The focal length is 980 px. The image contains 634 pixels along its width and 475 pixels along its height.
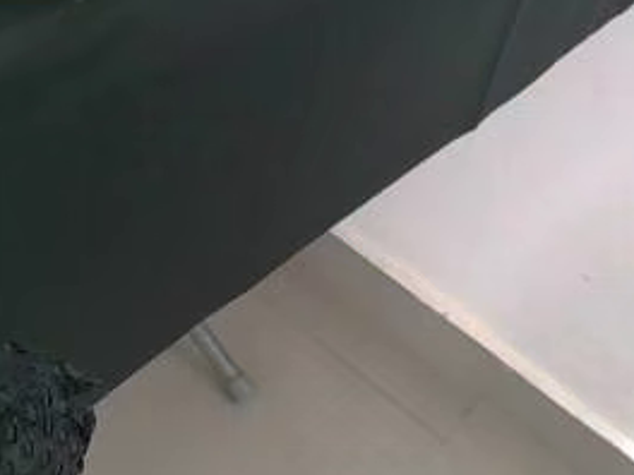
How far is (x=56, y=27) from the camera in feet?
0.625

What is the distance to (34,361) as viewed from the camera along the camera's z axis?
88 millimetres

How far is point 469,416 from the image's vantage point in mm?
1069

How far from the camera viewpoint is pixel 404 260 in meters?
1.164

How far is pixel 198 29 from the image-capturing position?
0.225 meters

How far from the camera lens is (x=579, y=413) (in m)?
1.074

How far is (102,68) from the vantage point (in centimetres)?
20.5
